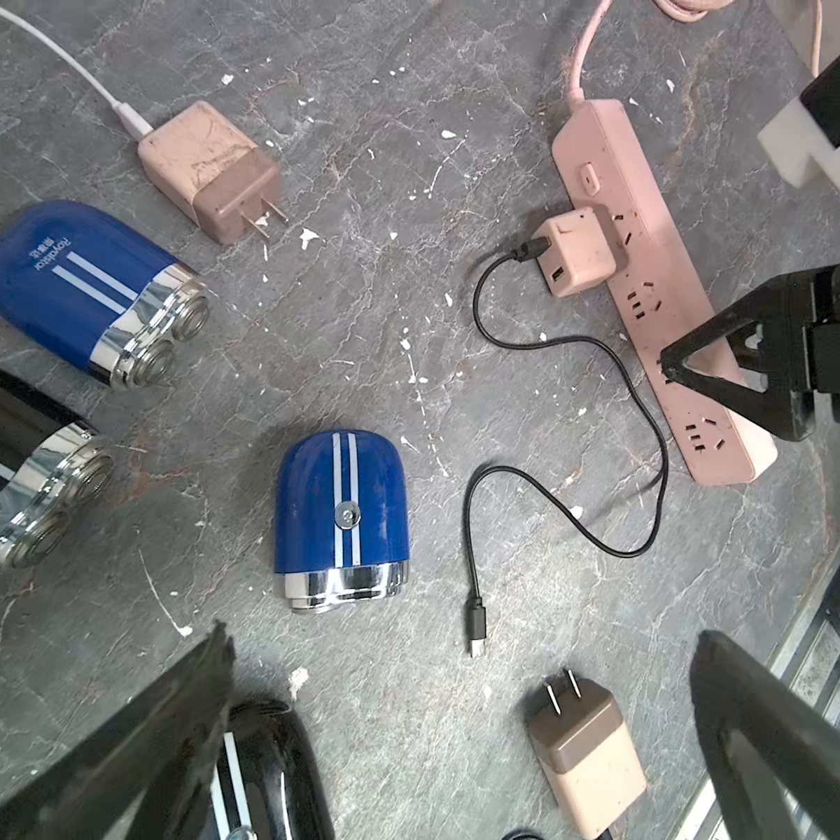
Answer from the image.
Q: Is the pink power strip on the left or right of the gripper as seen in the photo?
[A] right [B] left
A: A
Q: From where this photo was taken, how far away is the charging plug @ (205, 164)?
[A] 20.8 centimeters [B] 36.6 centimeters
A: A
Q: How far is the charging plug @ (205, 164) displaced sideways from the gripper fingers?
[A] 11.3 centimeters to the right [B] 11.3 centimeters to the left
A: B
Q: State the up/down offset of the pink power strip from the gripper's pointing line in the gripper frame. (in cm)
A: 1.9 centimeters up
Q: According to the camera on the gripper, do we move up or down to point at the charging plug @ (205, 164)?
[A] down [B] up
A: B
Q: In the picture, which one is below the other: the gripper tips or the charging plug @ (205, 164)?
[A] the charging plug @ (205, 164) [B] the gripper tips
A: B
